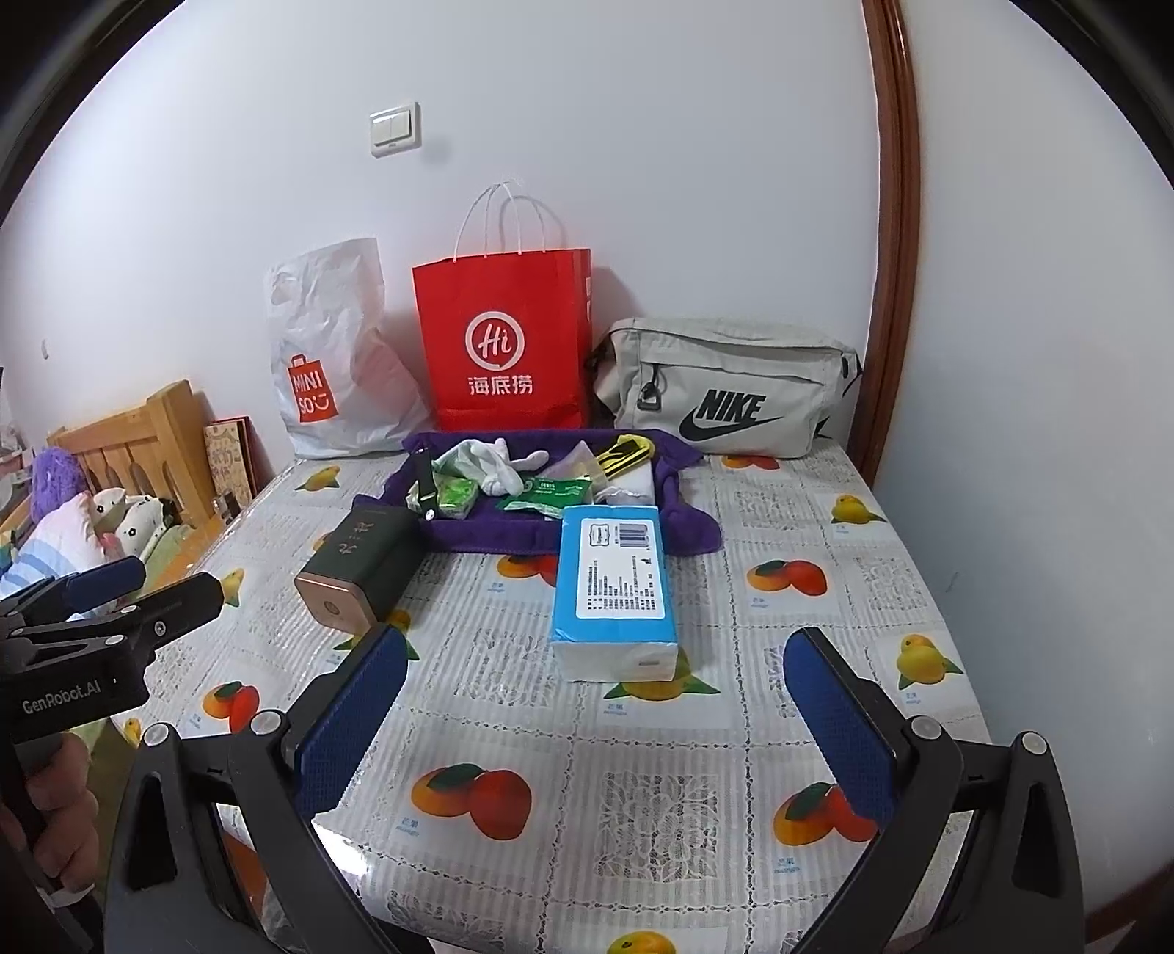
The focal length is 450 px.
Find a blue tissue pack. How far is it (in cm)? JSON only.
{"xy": [613, 630], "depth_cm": 30.8}
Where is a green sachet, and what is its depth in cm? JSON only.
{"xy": [544, 494], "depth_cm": 50.5}
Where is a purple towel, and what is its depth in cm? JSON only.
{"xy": [690, 531], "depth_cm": 44.9}
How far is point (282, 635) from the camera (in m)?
0.352
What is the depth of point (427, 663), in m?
0.344
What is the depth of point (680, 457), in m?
0.591
